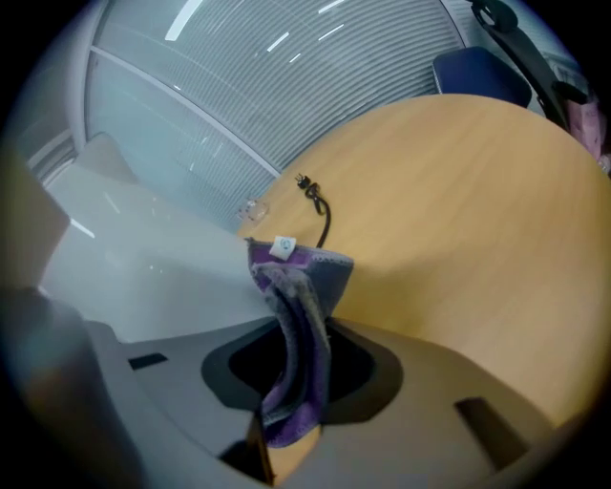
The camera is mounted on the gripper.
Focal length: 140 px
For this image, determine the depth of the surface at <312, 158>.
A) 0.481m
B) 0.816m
A)
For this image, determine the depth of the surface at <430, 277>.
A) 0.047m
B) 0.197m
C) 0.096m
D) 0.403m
C)
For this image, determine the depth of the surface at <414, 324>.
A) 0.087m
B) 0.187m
A)
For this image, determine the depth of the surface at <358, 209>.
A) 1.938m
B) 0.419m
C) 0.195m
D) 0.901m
C)
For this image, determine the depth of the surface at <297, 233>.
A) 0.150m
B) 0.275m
B)
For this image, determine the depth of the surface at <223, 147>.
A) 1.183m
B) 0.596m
B)
